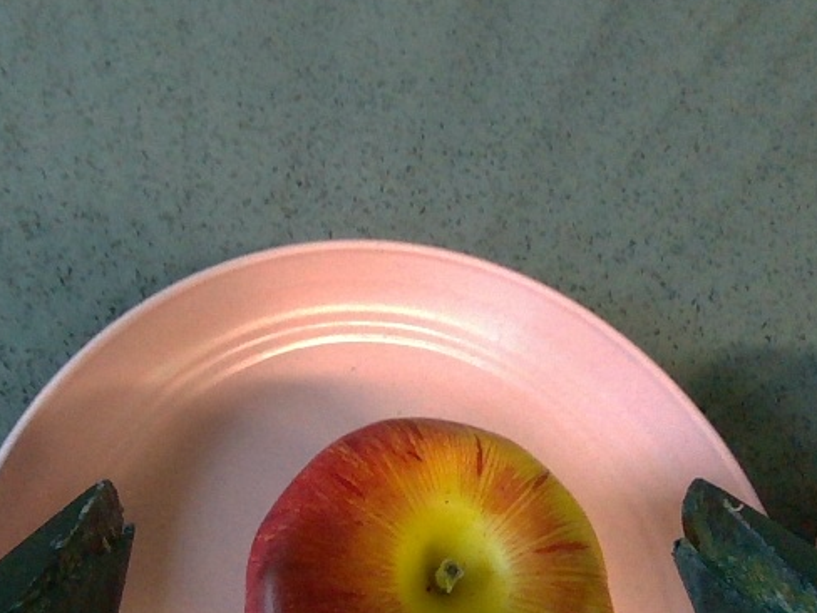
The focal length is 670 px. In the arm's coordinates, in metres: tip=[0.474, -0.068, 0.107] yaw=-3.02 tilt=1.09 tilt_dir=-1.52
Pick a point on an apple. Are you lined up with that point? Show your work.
Apple: at (429, 595)
Spot straight below the gripper: (367, 524)
Offset right in the picture ≈ 0.011 m
Offset up in the picture ≈ -0.010 m
Picture right, in the arm's axes = (cos(yaw), sin(yaw)) = (cos(-3.02), sin(-3.02)) = (-0.993, -0.121)
Picture up, in the arm's axes = (-sin(yaw), cos(yaw)) = (0.121, -0.993)
Move = offset right * picture right + offset up * picture up = 0.011 * (-0.993, -0.121) + (-0.010) * (0.121, -0.993) = (-0.012, 0.009) m
Goal = tip + move = (0.474, -0.068) + (-0.012, 0.009) = (0.462, -0.059) m
Length of the move = sqrt((-0.012)^2 + 0.009^2) = 0.015 m
Lined up (within 0.02 m)? 0.015 < 0.02, so yes
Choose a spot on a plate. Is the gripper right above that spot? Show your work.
Plate: at (200, 402)
Spot straight below the gripper: (367, 524)
Offset right in the picture ≈ -0.034 m
Offset up in the picture ≈ 0.050 m
Picture right, in the arm's axes = (cos(yaw), sin(yaw)) = (cos(-3.02), sin(-3.02)) = (-0.993, -0.121)
Picture up, in the arm's axes = (-sin(yaw), cos(yaw)) = (0.121, -0.993)
Move = offset right * picture right + offset up * picture up = -0.034 * (-0.993, -0.121) + 0.050 * (0.121, -0.993) = (0.040, -0.046) m
Goal = tip + move = (0.474, -0.068) + (0.040, -0.046) = (0.514, -0.114) m
Length of the move = sqrt(0.040^2 + (-0.046)^2) = 0.061 m
Lined up (within 0.02 m)? 0.061 >= 0.02, so no
